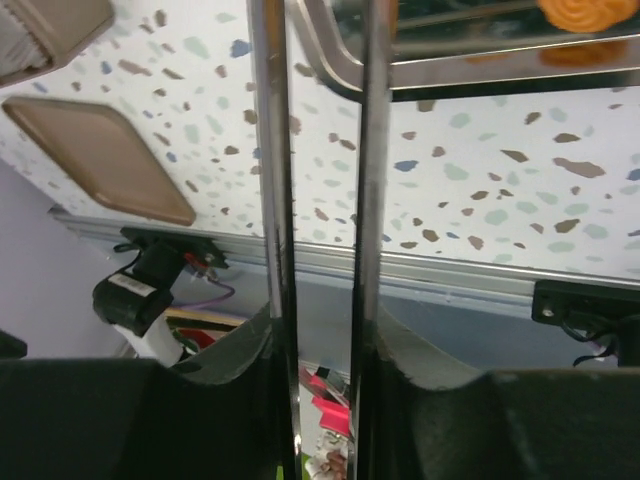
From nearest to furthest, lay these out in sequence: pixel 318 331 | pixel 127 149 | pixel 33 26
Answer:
pixel 33 26, pixel 127 149, pixel 318 331

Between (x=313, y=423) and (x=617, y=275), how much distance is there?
3.439 feet

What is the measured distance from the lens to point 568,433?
0.031 m

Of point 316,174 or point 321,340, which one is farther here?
point 321,340

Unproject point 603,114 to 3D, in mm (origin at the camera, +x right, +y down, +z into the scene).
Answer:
(154, -73, 217)

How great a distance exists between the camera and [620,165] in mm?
239

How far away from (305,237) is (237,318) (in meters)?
0.407

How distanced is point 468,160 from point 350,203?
124mm

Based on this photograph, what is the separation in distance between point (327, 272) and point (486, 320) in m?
0.198

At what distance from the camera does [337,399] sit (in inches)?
43.03

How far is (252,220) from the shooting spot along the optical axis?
0.469 meters

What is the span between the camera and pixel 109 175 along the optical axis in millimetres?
503

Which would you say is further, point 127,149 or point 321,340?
point 321,340

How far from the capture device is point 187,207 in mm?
496

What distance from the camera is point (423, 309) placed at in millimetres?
488

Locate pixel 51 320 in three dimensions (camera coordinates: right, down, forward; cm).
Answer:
(-52.8, 14.2, 74.2)

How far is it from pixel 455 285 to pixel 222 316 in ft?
1.792

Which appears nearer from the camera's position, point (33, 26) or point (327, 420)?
point (33, 26)

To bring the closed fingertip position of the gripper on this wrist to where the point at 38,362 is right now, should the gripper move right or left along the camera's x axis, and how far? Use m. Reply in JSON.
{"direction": "left", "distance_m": 0.024}

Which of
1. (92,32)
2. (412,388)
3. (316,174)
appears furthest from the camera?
(316,174)

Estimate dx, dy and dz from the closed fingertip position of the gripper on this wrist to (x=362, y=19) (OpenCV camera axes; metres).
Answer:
(0.021, -0.146, 0.071)

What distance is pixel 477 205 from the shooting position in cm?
31.1

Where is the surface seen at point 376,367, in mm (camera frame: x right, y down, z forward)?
(10, 26, 84)

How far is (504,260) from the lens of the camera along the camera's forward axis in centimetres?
35.7

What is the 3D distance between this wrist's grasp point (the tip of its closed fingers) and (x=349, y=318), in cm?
46.1

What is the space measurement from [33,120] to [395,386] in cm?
55.7

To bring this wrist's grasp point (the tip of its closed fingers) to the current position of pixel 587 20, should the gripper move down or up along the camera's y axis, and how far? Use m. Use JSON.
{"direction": "up", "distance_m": 0.116}
